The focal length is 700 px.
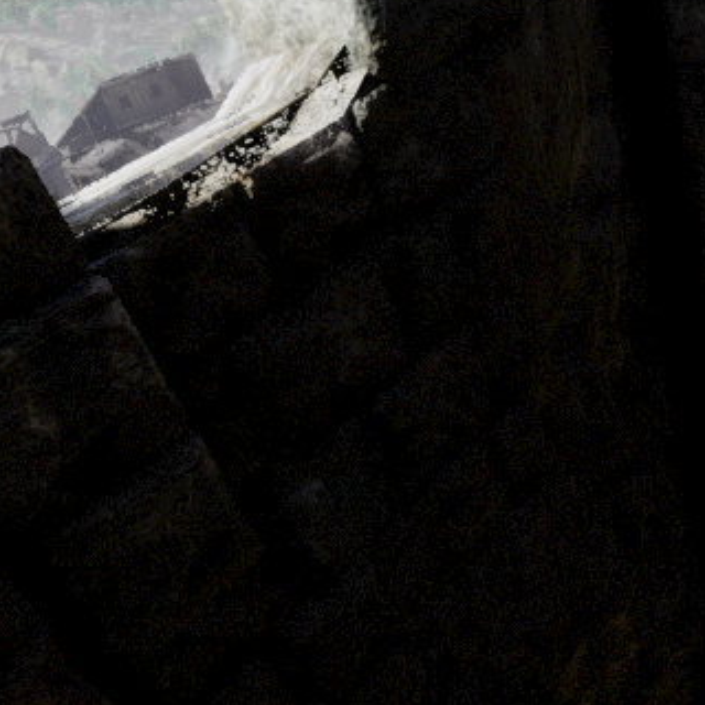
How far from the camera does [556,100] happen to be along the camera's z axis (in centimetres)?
288

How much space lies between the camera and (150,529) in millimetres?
1807

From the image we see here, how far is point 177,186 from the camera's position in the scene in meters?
1.98

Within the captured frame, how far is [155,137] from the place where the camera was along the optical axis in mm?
45098

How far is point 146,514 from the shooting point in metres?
1.79

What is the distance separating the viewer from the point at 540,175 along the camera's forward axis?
2875 mm

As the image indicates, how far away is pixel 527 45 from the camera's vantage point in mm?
2714

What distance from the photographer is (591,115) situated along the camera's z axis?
3.08 meters
